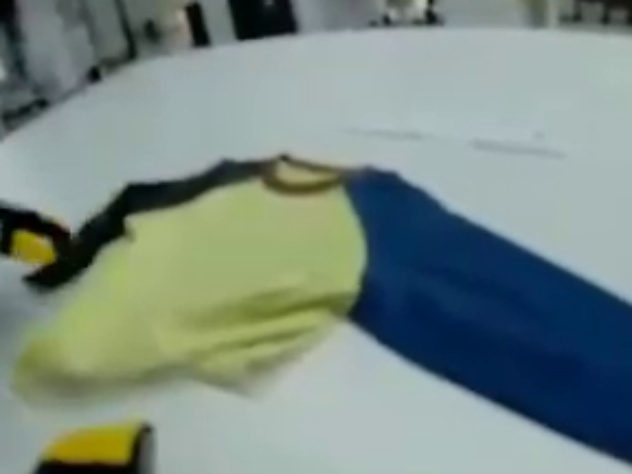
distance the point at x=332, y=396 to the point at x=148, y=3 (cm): 654
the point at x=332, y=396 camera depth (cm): 27
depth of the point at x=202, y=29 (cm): 340
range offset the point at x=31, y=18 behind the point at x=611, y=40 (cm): 400
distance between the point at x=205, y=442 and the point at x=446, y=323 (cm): 18
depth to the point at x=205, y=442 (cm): 27
